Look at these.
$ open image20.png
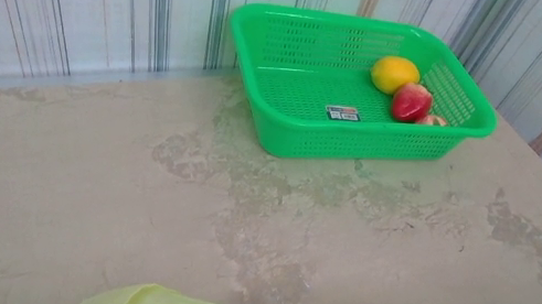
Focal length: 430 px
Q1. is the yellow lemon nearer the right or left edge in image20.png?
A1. Right

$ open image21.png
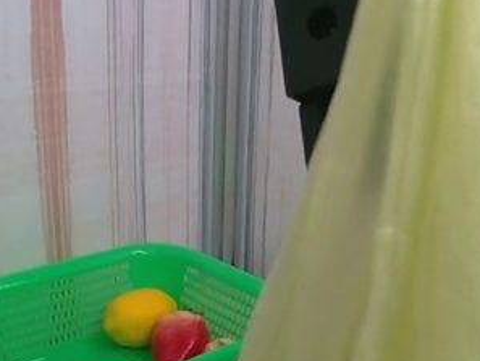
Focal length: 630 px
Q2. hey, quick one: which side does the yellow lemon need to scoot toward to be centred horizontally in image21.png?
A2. Right

